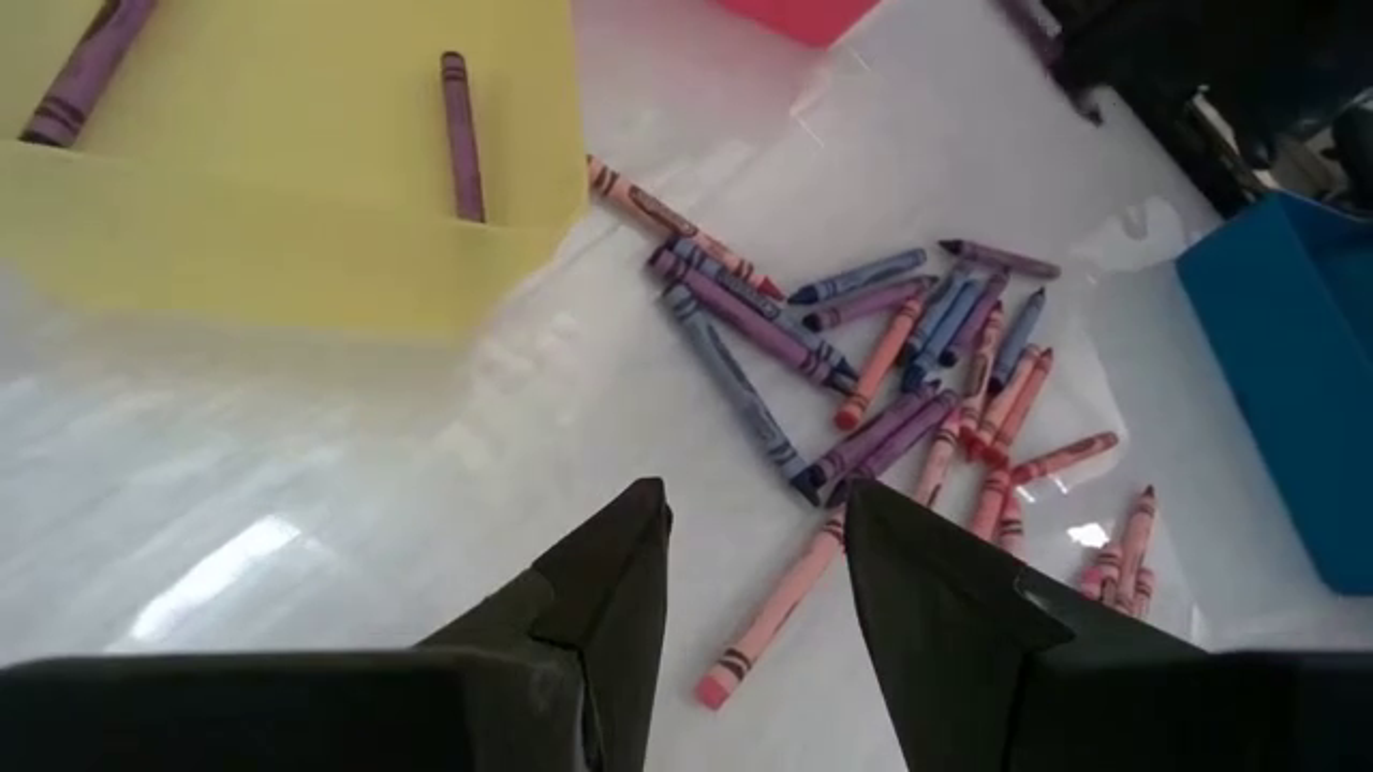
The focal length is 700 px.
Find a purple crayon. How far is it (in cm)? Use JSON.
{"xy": [54, 127], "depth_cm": 16.9}
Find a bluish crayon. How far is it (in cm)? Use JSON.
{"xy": [698, 258], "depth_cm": 25.6}
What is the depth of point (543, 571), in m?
0.07
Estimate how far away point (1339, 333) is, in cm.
41.5
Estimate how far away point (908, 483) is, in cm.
27.2
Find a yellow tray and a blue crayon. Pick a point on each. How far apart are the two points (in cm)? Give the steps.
Yellow tray: pixel (245, 202), depth ≈ 12.6 cm
Blue crayon: pixel (769, 438), depth ≈ 24.5 cm
Gap across the image ≈ 12.0 cm
Depth gap = 24.5 - 12.6 = 11.9 cm
Distance = sqrt(gap across the image^2 + depth gap^2) = sqrt(12.0^2 + 11.9^2) = 16.9 cm
